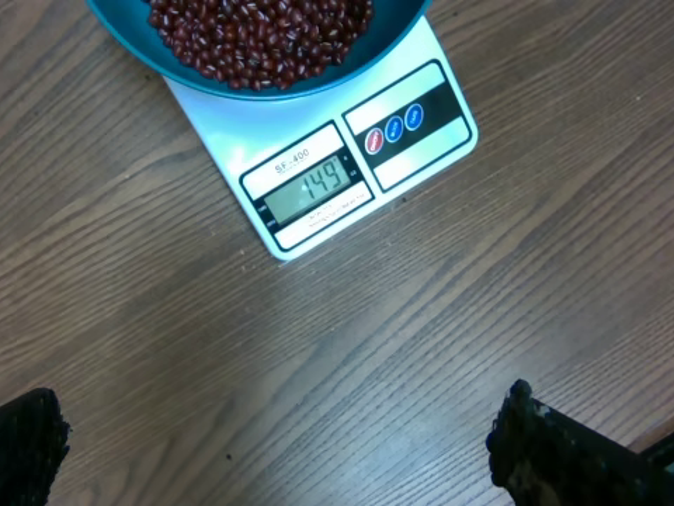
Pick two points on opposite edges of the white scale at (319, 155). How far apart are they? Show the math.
Physical size ≈ 15.3 cm
Edge pixels: (223, 174), (439, 45)
Size in the image = sqrt((439 - 223)^2 + (174 - 45)^2) = 252 px
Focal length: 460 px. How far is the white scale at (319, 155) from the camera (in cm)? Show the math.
Depth = focal length * physical size / size in the image = 460 * 15.3 / 252 = 27.9 cm
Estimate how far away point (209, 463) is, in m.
0.318
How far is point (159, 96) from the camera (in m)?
0.289
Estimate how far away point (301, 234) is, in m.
0.289
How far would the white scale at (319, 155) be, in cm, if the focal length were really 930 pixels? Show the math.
Depth = focal length * physical size / size in the image = 930 * 15.3 / 252 = 56.5 cm
